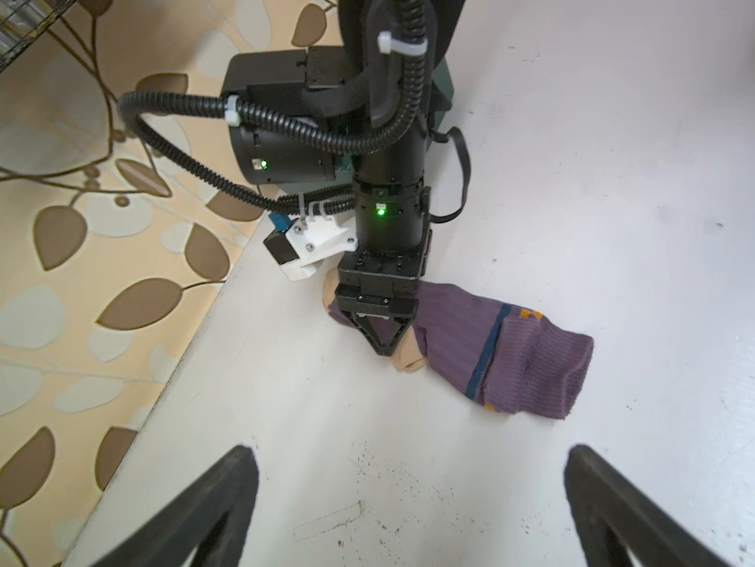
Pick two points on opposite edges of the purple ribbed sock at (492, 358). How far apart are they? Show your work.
Real size: about 8.8 cm
Endpoints: (478, 402), (510, 305)
Size in the image = sqrt((510 - 478)^2 + (402 - 305)^2) = 102 px
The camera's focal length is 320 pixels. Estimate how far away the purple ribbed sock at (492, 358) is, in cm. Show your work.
Depth = focal length * real size / size in the image = 320 * 8.8 / 102 = 27.6 cm
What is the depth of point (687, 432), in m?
0.22
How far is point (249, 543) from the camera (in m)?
0.34
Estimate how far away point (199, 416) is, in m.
0.46
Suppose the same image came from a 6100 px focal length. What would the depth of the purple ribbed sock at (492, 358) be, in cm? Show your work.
Depth = focal length * real size / size in the image = 6100 * 8.8 / 102 = 526.3 cm
